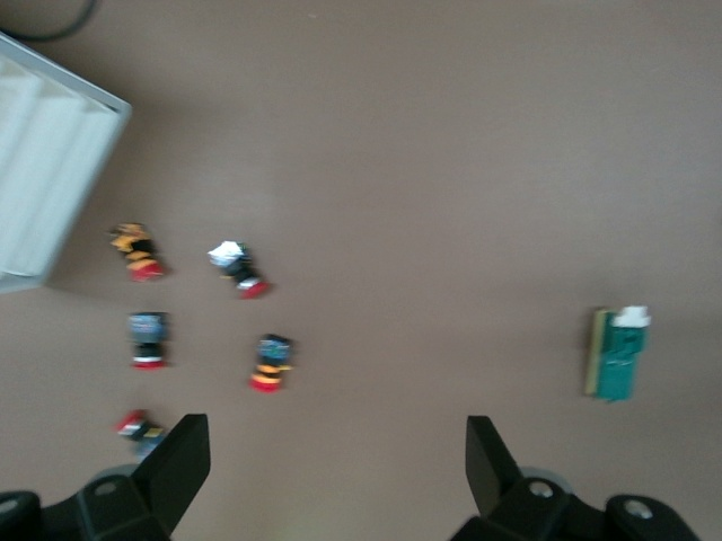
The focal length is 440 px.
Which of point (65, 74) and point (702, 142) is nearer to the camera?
point (65, 74)

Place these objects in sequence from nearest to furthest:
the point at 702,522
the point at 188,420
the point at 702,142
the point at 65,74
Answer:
the point at 188,420, the point at 65,74, the point at 702,142, the point at 702,522

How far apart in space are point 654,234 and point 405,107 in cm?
38.7

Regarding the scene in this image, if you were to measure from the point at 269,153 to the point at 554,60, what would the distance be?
0.402 m

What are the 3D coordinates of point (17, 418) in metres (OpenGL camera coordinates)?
(-0.506, -0.209, -0.632)

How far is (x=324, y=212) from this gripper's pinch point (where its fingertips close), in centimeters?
46.2

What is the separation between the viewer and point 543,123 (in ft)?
1.924

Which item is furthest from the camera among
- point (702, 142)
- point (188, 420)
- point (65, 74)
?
point (702, 142)

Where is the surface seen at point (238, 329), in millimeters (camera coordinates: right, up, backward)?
(-178, -77, -617)

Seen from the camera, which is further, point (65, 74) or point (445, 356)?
point (445, 356)

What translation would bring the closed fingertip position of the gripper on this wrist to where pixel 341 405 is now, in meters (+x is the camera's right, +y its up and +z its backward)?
(-0.023, -0.124, -0.463)

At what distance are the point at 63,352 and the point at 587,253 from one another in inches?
29.72

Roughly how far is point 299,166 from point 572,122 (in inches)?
14.71

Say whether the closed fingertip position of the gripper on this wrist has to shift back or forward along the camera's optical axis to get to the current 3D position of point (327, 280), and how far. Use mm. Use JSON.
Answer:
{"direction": "forward", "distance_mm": 445}

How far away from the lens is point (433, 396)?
62.5cm

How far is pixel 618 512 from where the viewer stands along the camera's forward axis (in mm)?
96

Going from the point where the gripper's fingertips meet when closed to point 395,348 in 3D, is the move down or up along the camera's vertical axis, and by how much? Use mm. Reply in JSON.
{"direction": "down", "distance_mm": 42}

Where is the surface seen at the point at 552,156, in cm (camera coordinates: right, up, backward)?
(25.5, 16.2, -59.1)

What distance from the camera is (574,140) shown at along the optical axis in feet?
1.931

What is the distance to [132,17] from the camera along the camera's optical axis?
1.883 ft

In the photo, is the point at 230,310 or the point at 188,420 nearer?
the point at 188,420

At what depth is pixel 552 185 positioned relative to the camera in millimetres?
595

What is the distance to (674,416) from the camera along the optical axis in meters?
0.628

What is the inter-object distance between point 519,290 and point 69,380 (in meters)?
0.657

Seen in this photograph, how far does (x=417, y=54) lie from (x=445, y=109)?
3.17 inches

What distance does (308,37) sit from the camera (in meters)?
0.576

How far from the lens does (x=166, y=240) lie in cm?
60.5
